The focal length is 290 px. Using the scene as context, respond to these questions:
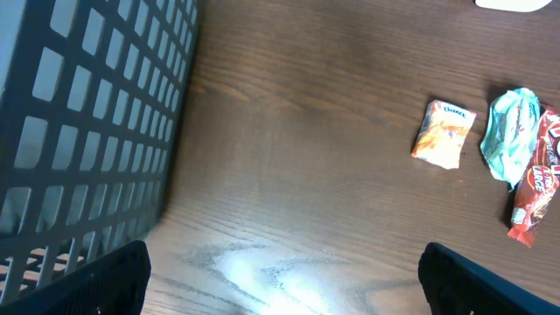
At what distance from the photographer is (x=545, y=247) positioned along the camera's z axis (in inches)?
13.91

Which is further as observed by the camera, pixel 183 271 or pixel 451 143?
pixel 183 271

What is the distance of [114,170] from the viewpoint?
22.3 centimetres

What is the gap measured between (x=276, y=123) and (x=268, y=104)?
2.9 centimetres

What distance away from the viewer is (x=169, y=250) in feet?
1.221

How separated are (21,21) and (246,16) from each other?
0.309 metres

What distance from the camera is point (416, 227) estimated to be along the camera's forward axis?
36.2cm

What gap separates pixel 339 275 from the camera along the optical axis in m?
0.361

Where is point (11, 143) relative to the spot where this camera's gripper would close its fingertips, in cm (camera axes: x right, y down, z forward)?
(-12.3, -4.0, 3.3)

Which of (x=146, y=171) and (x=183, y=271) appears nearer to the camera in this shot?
(x=146, y=171)

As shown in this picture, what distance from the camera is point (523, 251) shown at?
0.354 m

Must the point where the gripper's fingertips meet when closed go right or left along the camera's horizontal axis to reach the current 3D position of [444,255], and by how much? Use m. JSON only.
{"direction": "right", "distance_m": 0.048}

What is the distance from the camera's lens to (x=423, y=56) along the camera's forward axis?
0.379 meters

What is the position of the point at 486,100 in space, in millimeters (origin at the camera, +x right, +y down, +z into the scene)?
(270, -76, 371)

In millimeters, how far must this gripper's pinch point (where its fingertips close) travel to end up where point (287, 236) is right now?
281

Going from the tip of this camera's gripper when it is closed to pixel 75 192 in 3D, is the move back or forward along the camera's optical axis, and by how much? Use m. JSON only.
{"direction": "forward", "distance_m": 0.085}

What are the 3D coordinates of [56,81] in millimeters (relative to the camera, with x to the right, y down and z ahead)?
(-118, -40, 147)

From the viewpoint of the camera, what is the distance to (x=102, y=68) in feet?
0.602

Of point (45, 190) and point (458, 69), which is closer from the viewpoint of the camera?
point (45, 190)

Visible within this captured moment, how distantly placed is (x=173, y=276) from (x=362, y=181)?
0.907ft

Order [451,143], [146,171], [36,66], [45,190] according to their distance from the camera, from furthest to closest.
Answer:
[451,143]
[146,171]
[45,190]
[36,66]

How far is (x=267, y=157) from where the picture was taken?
0.377 meters

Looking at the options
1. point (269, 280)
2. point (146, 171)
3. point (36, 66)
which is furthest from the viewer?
point (269, 280)

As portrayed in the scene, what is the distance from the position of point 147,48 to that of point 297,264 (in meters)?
0.294

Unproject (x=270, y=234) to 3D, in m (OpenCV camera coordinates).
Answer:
(-0.015, 0.100, 0.369)

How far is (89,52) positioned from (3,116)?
0.065 meters

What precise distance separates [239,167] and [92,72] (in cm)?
22.1
